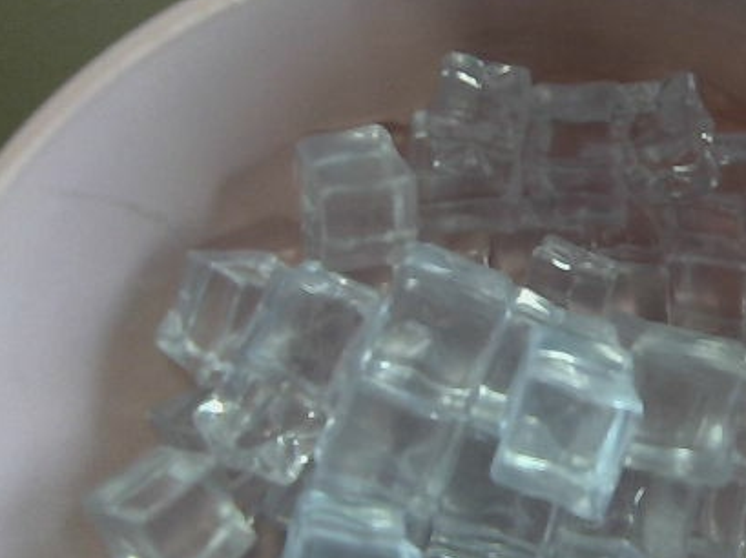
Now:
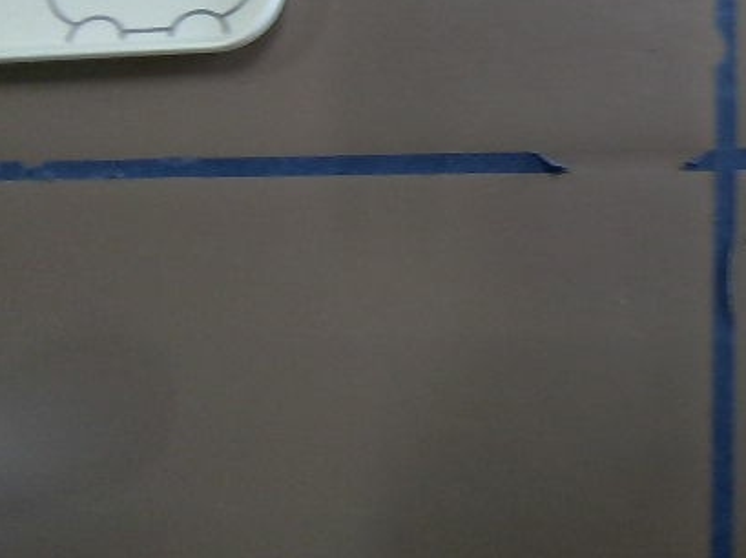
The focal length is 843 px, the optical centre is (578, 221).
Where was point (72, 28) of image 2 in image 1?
out of view
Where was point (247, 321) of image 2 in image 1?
out of view
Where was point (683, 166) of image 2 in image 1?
out of view
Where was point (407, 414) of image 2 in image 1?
out of view
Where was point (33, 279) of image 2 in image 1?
out of view
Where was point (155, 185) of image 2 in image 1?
out of view
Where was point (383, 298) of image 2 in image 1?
out of view
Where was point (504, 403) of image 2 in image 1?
out of view
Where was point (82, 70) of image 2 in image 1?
out of view
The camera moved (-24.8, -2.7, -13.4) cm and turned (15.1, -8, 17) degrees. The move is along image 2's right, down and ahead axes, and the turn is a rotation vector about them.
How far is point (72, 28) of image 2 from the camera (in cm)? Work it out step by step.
Match in image 1: out of view, so can't triangulate
Depth by eye ~ 42.9 cm
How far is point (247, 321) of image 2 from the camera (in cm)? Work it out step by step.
Match in image 1: out of view, so can't triangulate
Depth by eye ~ 40.1 cm
